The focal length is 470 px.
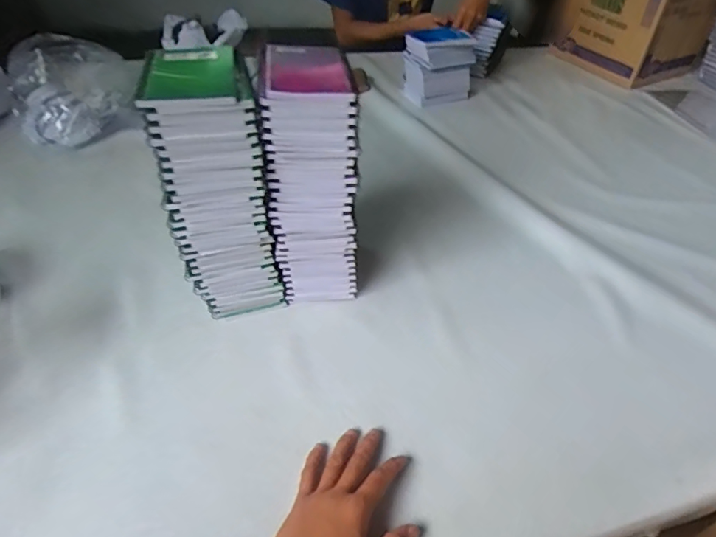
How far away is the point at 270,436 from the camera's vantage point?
0.48m

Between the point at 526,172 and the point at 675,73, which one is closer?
the point at 526,172

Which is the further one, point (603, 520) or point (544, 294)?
point (544, 294)

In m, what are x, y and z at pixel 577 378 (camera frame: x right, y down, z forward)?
(0.263, 0.132, 0.545)

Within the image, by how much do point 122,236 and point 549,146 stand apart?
0.88m

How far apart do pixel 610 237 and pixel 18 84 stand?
1.05 m

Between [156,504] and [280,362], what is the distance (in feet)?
0.59

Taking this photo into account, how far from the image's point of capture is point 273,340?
571 mm

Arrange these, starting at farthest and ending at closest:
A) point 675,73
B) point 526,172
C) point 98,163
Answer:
point 675,73 → point 526,172 → point 98,163

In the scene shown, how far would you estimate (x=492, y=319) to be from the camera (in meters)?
0.61

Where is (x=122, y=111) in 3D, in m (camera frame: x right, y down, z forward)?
(-0.445, -0.299, 0.915)

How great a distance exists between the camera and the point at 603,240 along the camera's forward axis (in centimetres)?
75.8

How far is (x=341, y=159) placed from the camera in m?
0.48

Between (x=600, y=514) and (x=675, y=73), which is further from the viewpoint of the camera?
(x=675, y=73)

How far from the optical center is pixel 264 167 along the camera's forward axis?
47.5cm

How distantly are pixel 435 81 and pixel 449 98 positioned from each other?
6.8 cm

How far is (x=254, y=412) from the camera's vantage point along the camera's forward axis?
1.659 feet

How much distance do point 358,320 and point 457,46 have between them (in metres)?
0.75

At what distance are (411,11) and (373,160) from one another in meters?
0.85

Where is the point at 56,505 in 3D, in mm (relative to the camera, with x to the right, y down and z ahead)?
(-272, 215, 440)

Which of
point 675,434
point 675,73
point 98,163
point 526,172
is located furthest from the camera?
point 675,73

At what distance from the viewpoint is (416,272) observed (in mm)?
667

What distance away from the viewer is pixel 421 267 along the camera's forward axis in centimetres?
67.5
